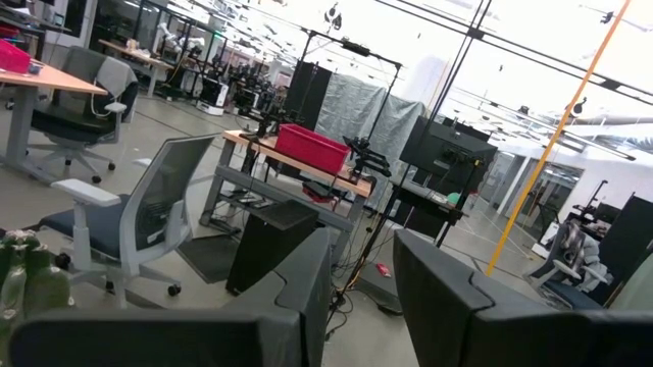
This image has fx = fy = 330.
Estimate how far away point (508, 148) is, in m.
4.527
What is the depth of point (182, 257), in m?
2.275
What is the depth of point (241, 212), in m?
3.240
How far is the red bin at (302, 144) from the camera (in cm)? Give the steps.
Real span ~ 54.0 cm
Edge pixels: (279, 134), (343, 161)
Span in the image = sqrt((343 - 279)**2 + (161 - 134)**2) = 69 px
Depth = focal length * real span / span in the image = 330 * 54.0 / 69 = 258.3 cm
